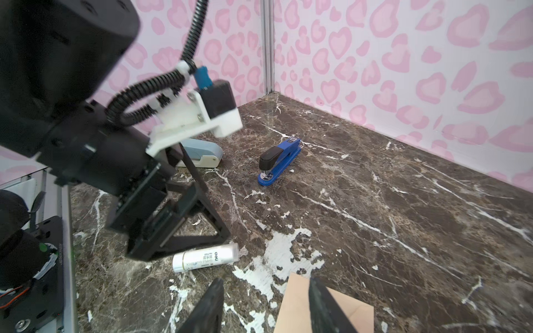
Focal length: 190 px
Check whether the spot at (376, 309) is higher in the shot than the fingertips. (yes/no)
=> no
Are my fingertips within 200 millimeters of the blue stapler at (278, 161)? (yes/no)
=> no
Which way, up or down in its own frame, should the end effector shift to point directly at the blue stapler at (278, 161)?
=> down
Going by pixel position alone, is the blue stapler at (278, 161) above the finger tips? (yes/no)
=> yes
